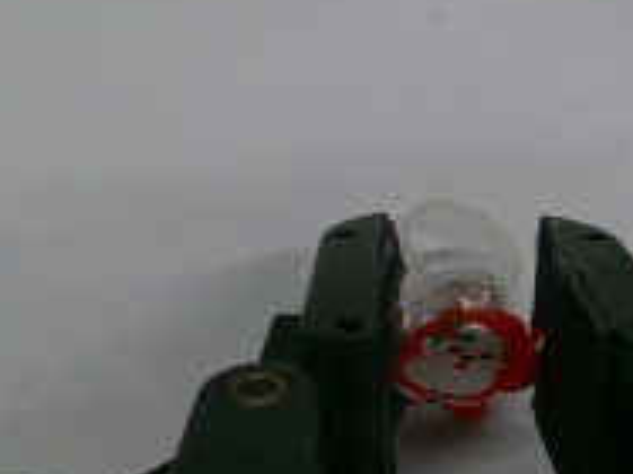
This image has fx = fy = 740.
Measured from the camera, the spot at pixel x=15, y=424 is 0.106 metres away.
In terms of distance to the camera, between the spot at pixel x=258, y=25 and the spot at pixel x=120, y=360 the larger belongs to the spot at pixel x=258, y=25.
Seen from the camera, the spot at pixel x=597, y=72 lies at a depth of 0.150 metres.
